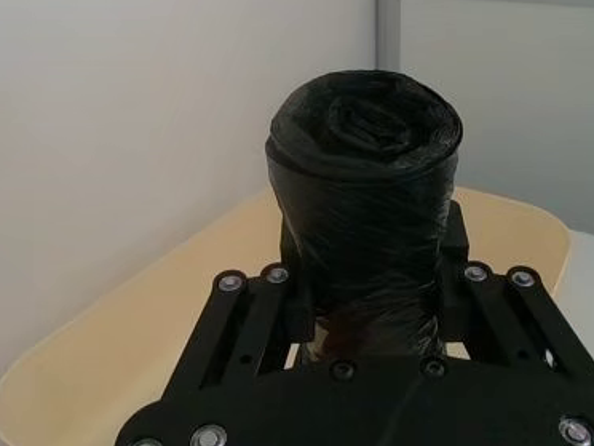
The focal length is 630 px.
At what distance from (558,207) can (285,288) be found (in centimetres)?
65.5

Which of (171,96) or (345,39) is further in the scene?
(345,39)

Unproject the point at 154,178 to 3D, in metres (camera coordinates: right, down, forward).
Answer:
(-0.113, -0.037, 0.514)

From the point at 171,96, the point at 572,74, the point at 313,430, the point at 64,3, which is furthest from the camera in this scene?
the point at 572,74

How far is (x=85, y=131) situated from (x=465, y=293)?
35.6 cm

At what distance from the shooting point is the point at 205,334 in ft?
0.492

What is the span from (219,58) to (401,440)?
0.465 metres

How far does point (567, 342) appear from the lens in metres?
0.138

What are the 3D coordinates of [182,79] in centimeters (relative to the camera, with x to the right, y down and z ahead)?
(-9.0, -11.5, 50.1)

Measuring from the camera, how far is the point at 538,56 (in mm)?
666

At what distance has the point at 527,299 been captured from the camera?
0.488 feet

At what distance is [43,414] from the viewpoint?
42.1cm

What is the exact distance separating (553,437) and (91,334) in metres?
0.395

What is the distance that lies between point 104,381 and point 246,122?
252 millimetres

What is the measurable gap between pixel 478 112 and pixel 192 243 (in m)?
0.396

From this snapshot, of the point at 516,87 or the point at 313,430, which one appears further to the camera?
the point at 516,87

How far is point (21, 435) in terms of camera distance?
16.03 inches

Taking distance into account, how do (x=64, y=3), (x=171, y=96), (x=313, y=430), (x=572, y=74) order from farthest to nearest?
(x=572, y=74) → (x=171, y=96) → (x=64, y=3) → (x=313, y=430)

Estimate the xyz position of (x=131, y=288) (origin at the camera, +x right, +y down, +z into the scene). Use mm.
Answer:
(-120, 47, 478)

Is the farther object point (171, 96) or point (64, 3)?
point (171, 96)

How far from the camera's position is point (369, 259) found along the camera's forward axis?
15.1cm

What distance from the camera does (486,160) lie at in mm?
753

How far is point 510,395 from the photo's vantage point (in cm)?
10.9
